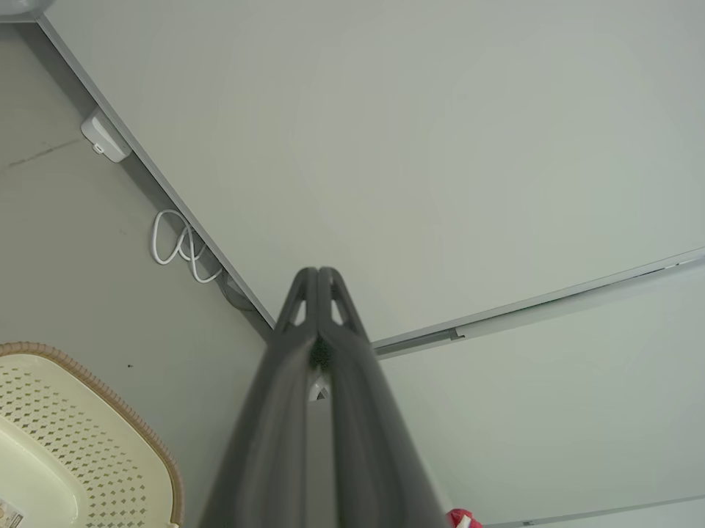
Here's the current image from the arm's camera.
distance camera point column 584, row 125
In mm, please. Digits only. 624
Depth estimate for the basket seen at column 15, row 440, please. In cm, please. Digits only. 37.8
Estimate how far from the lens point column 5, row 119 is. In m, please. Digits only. 0.490
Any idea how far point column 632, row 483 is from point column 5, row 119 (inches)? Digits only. 73.7
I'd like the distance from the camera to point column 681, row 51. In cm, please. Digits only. 55.4
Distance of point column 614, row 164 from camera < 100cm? yes
